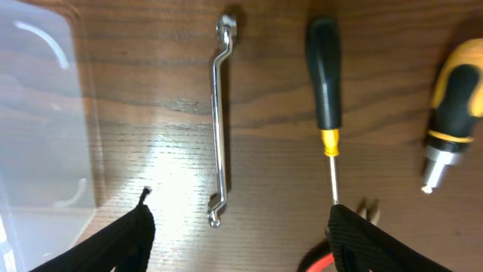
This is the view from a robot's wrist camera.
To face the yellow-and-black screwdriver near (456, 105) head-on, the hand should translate 146 mm right and 22 mm up.
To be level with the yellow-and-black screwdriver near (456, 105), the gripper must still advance 86 mm.
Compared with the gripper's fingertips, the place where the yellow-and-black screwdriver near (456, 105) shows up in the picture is higher.
